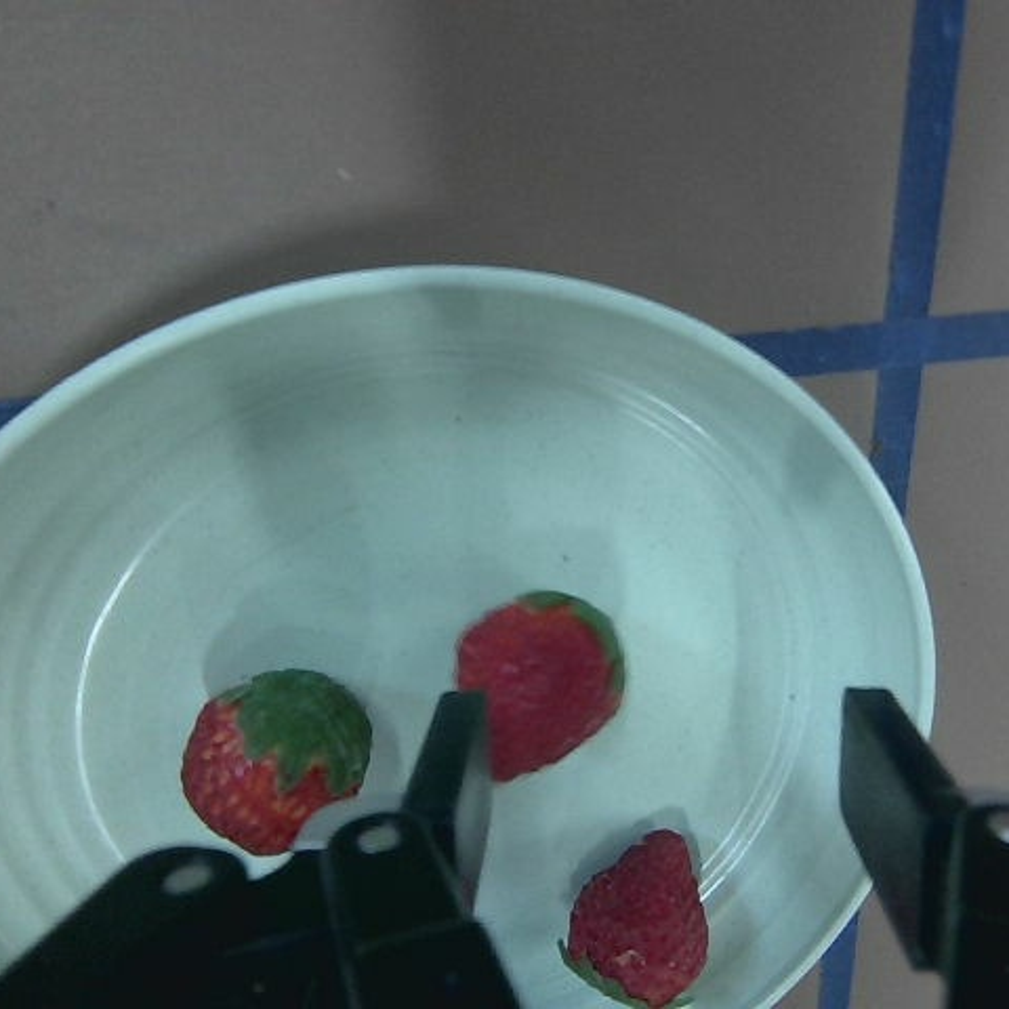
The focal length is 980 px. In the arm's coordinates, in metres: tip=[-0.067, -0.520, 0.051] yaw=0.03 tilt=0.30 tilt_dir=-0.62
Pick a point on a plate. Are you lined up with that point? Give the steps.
Plate: at (436, 465)
Where the gripper would land: (611, 625)
Offset right in the image ≈ -0.031 m
Offset up in the image ≈ 0.036 m
Image right, in the arm's axes = (cos(yaw), sin(yaw)) = (cos(0.03), sin(0.03)) = (1.000, 0.030)
Image up, in the arm's axes = (-sin(yaw), cos(yaw)) = (-0.030, 1.000)
Move = offset right × image right + offset up × image up = -0.031 × (1.000, 0.030) + 0.036 × (-0.030, 1.000) = (-0.032, 0.035) m
New position = tip + move = (-0.067, -0.520) + (-0.032, 0.035) = (-0.099, -0.485) m
Length of the move = √((-0.032)² + 0.035²) = 0.047 m
Lined up (within 0.02 m)? 0.047 ≥ 0.02, so no
